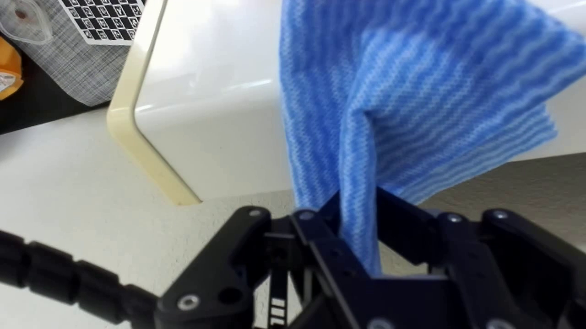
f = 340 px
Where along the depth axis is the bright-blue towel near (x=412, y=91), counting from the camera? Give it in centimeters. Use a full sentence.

The distance from the camera to the bright-blue towel near (x=412, y=91) is 14.0 cm.

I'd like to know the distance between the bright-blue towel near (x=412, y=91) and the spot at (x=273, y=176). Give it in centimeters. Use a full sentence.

Going straight from the bright-blue towel near (x=412, y=91) to the spot at (x=273, y=176) covers 9.7 cm.

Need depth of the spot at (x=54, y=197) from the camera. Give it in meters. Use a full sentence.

The z-distance from the camera to the spot at (x=54, y=197) is 0.594 m.

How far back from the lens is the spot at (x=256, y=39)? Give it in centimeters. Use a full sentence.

The spot at (x=256, y=39) has a depth from the camera of 18.0 cm.

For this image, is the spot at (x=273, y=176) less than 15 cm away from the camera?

No.

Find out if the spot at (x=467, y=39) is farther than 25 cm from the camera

No.

